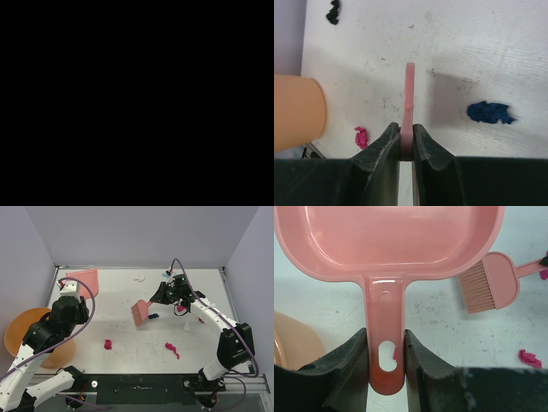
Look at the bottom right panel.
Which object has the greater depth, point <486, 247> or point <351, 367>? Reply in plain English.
It would be point <486, 247>.
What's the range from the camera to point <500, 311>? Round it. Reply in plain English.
Maybe 20 inches.
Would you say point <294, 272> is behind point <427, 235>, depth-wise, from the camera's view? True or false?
true
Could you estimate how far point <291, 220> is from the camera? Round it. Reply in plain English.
5 inches.
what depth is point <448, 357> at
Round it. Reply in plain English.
I'd estimate 18 inches.
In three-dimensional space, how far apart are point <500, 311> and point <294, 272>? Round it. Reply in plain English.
About 21 inches apart.
